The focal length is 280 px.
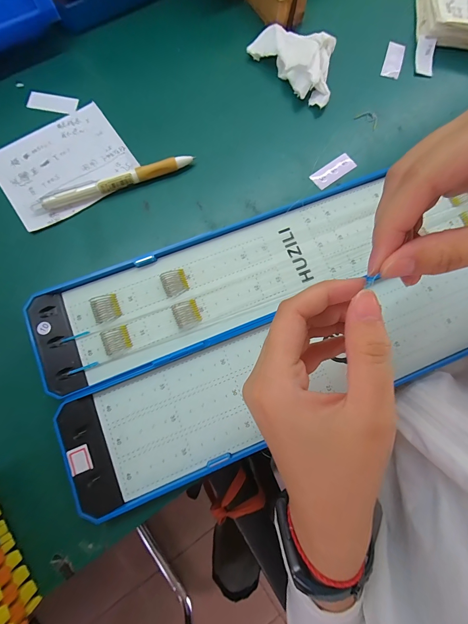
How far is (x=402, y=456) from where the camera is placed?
0.747 ft

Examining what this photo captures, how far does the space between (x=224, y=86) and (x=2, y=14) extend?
208mm

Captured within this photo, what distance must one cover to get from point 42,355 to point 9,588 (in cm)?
14.8

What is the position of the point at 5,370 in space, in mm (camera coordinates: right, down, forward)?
(-181, 47, 223)

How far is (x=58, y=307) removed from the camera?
0.749 feet

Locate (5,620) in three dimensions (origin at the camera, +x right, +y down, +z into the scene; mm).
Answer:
(-133, 180, 164)

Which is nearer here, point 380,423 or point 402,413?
point 380,423

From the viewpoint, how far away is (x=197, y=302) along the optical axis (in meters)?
0.24

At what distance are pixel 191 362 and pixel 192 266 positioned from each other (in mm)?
82

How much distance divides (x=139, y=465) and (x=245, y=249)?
0.19 metres

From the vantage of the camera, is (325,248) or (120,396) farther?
(325,248)

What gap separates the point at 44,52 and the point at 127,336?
0.31m

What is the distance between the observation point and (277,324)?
0.452 ft

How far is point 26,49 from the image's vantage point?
28.1 cm

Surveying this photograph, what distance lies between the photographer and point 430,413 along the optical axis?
0.658 ft

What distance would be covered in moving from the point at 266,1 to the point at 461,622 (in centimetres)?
49.8

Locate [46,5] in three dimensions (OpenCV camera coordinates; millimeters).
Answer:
(-170, -278, 256)

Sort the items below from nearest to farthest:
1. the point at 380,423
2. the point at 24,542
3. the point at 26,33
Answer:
1. the point at 380,423
2. the point at 24,542
3. the point at 26,33

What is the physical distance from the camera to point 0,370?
0.735 feet

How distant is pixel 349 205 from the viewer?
0.26 meters

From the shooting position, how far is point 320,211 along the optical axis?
0.26 m

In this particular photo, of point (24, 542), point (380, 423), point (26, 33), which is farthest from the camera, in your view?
point (26, 33)
